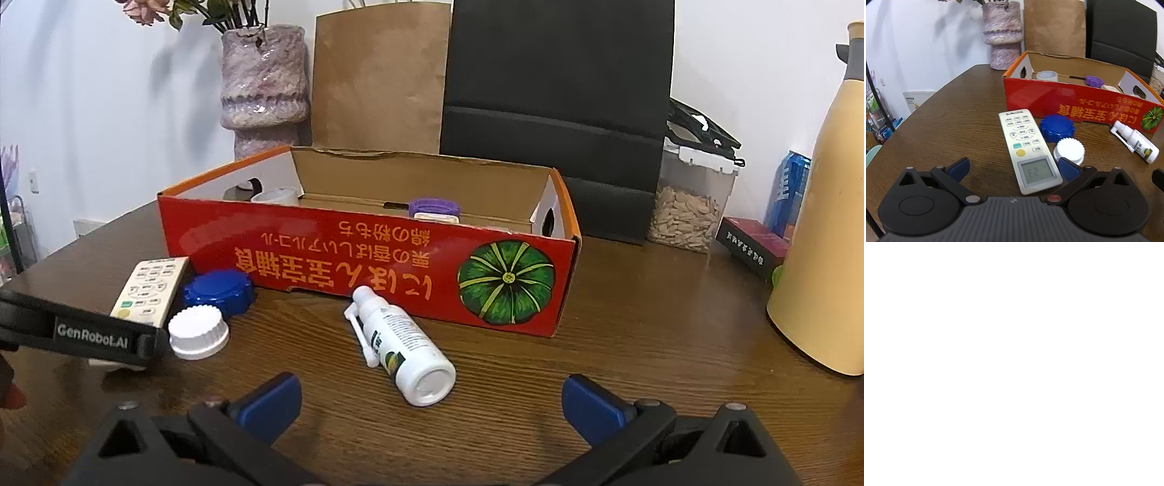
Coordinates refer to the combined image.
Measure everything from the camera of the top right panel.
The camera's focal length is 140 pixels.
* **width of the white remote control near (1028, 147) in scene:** 4.7 cm
